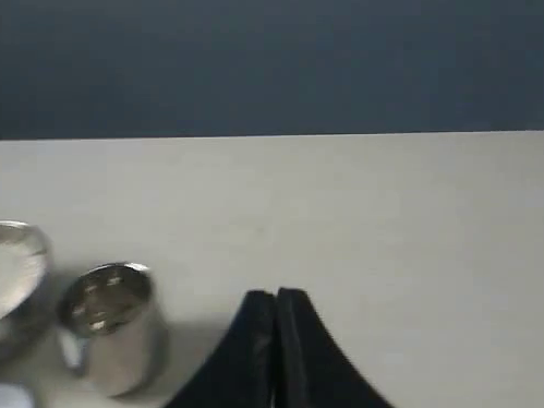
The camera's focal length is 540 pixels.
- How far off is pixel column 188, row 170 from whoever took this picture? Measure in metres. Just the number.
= 0.593
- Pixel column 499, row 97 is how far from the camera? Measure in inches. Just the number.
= 33.3
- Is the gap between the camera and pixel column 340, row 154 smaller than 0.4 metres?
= no
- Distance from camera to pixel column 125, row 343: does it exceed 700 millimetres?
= no
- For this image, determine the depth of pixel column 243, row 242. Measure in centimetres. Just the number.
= 50.0
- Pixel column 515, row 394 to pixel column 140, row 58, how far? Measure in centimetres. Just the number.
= 69.3
